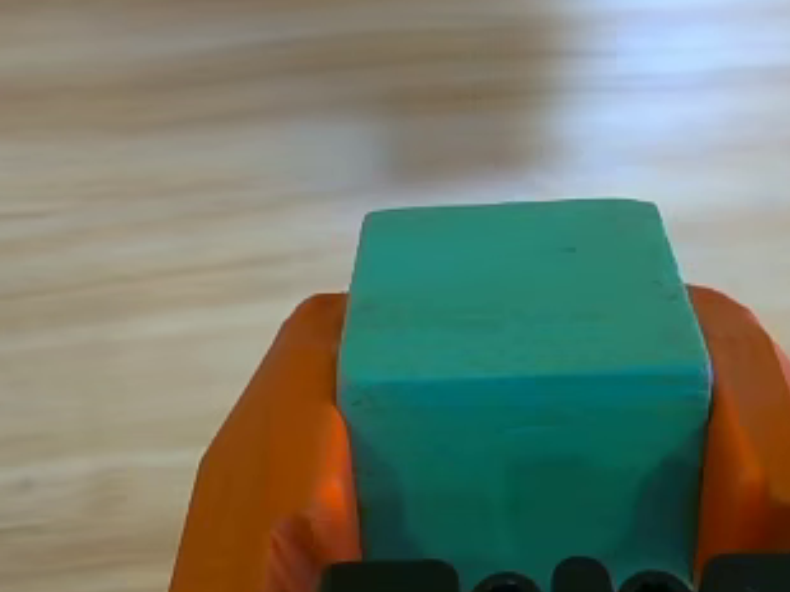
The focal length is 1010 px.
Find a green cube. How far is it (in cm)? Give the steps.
Position in the image: (518, 381)
Opposite edges: (340, 404), (709, 387)
Size in pixels = sqrt((709 - 340)^2 + (404 - 387)^2) = 369 px
Real size: about 4.0 cm
Depth = focal length * real size / size in pixels = 1010 * 4.0 / 369 = 10.9 cm
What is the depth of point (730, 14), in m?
0.181
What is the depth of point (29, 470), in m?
0.227
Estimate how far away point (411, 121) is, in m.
0.189
